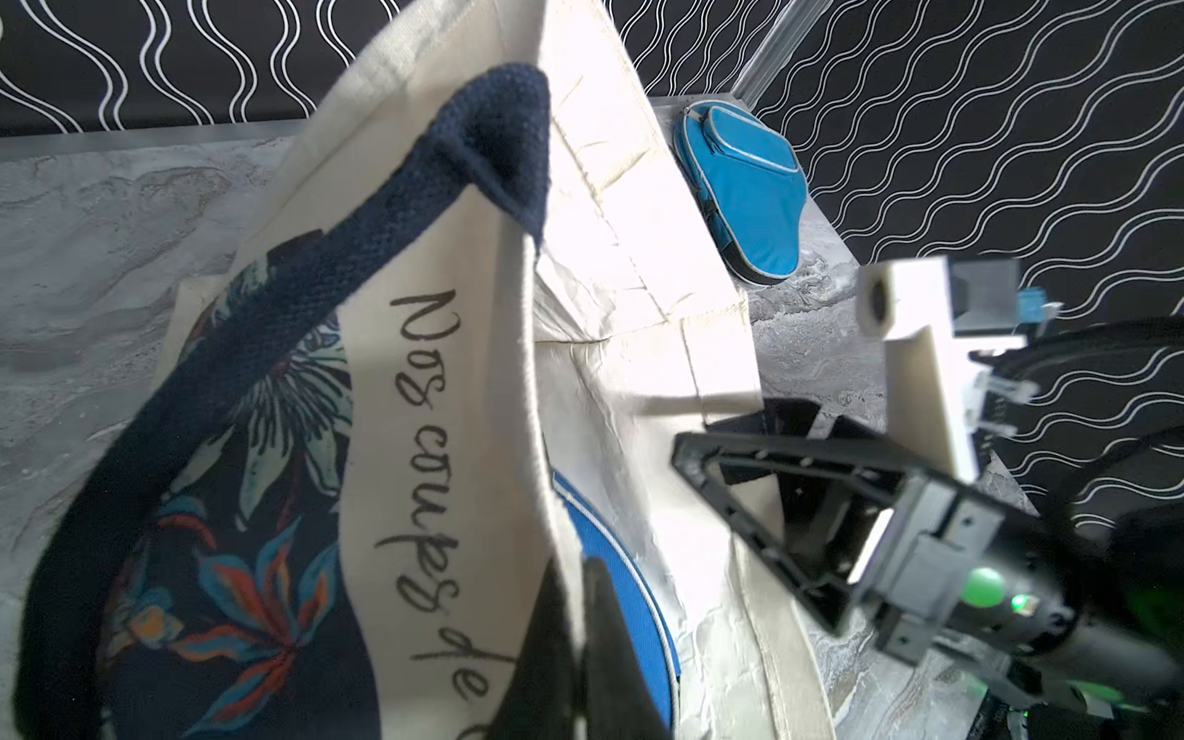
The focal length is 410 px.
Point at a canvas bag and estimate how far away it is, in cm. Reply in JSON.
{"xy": [602, 299], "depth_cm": 23.2}
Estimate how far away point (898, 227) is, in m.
0.608
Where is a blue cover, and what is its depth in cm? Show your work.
Pixel: (737, 160)
Opposite edges: (710, 100), (789, 274)
Span in pixels = sqrt((789 - 710)**2 + (274 - 100)**2) = 191 px
Physical span ~ 25.0 cm
Distance from the camera = focal length * physical span / span in pixels = 410 * 25.0 / 191 = 53.7 cm
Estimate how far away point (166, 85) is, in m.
0.326
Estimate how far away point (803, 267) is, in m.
0.551
